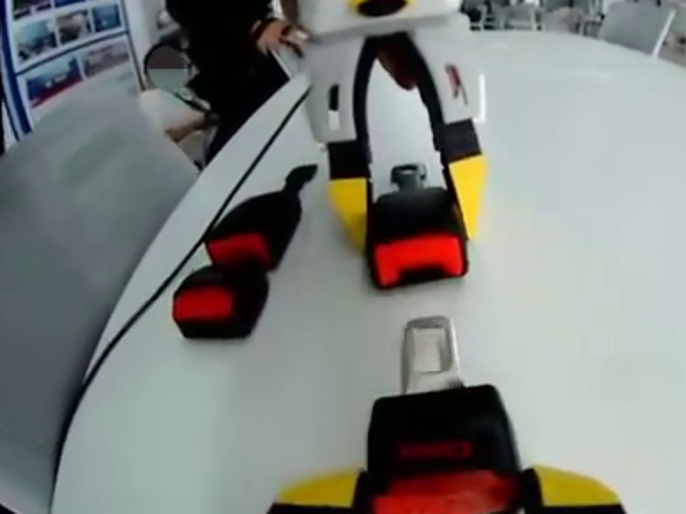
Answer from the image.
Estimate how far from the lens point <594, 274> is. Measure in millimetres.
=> about 168 millimetres
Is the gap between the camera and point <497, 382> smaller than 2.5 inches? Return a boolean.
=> false
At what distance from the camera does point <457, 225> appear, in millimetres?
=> about 184 millimetres
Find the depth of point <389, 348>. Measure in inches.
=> about 6.7 inches
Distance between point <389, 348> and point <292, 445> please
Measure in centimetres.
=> about 6.4 centimetres
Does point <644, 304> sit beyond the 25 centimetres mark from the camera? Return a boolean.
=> false
